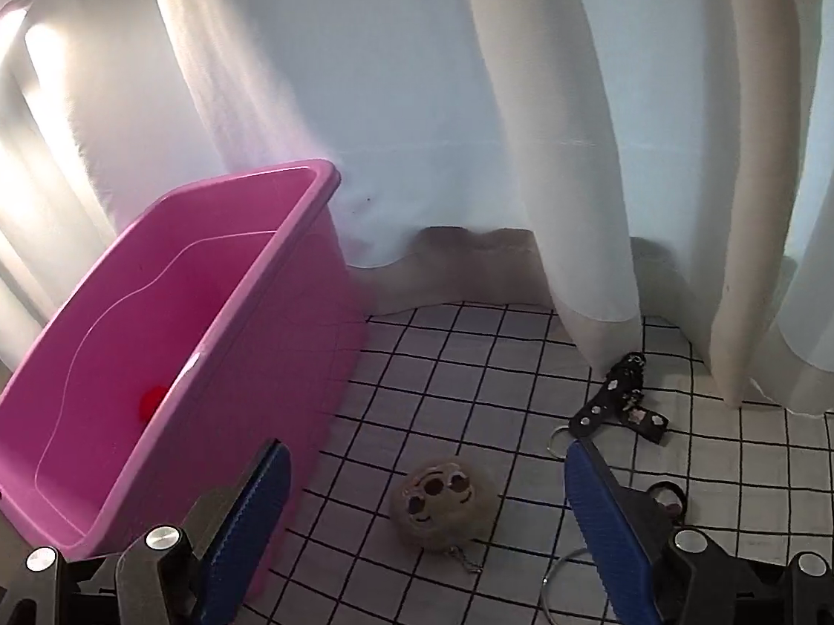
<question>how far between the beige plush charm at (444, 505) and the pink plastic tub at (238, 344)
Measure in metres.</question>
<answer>roughly 0.172 metres</answer>
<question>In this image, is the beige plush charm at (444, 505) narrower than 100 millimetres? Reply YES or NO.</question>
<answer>YES</answer>
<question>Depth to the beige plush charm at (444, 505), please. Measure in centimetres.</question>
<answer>About 29.8 centimetres.</answer>
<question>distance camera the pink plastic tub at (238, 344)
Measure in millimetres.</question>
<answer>Looks like 263 millimetres.</answer>
